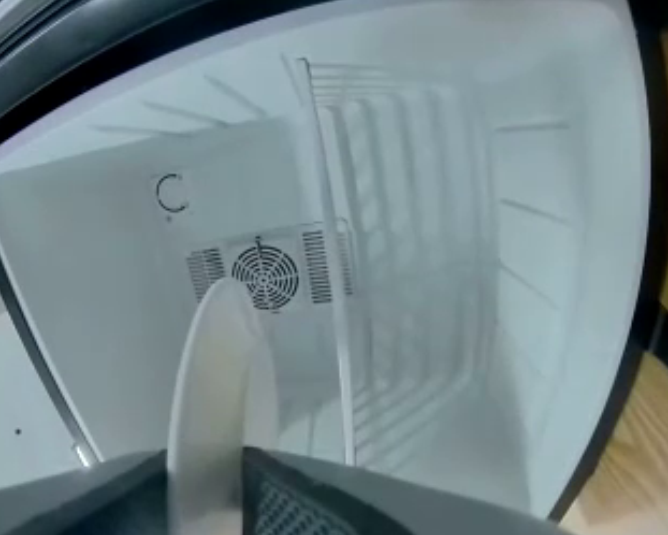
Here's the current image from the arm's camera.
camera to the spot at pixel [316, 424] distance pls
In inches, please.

About 14.4 in

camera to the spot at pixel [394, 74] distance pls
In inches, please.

About 9.1 in

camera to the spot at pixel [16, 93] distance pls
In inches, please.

About 3.9 in

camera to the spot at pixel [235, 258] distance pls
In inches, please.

About 14.4 in

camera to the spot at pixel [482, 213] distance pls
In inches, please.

About 13.8 in

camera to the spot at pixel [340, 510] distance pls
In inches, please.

About 2.5 in

